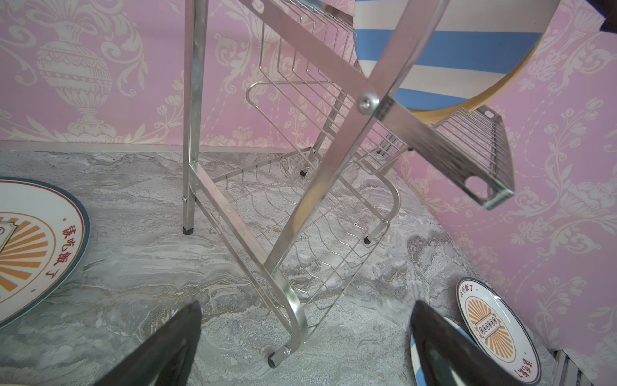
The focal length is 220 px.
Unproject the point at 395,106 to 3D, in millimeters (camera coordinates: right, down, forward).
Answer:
(44, -38, 106)

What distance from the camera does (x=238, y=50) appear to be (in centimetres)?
41.3

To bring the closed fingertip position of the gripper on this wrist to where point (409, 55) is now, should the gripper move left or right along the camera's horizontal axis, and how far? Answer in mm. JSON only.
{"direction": "right", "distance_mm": 43}

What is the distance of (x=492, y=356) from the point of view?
44.5 centimetres

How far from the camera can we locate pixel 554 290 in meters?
0.563

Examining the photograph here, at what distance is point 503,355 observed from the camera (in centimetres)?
45.7

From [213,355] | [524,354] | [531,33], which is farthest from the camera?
[524,354]

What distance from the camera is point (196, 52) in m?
0.186

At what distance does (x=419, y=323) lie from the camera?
9.1 cm

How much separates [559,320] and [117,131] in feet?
3.674

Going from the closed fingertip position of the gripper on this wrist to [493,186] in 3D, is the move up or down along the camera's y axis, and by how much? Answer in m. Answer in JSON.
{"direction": "up", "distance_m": 0.052}

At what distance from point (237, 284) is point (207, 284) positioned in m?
0.043

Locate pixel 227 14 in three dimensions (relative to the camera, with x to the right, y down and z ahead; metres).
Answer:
(-0.134, -0.279, 0.367)

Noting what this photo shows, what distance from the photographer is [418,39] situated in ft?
0.282

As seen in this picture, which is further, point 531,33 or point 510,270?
point 510,270

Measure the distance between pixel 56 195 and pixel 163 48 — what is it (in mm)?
261

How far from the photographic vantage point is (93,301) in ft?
0.862

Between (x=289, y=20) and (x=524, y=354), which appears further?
(x=524, y=354)

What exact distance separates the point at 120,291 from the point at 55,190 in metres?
0.167

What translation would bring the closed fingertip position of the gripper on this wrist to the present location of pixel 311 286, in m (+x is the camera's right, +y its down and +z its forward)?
(0.009, 0.113, 0.295)

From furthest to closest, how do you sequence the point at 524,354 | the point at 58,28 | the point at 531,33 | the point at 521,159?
the point at 521,159 > the point at 524,354 > the point at 58,28 > the point at 531,33

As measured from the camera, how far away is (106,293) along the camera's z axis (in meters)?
0.272

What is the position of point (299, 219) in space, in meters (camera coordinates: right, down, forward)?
(-0.005, 0.021, 0.163)

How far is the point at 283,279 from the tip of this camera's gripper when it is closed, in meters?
0.128

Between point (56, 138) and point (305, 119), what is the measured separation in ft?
1.671

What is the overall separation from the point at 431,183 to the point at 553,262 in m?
0.357
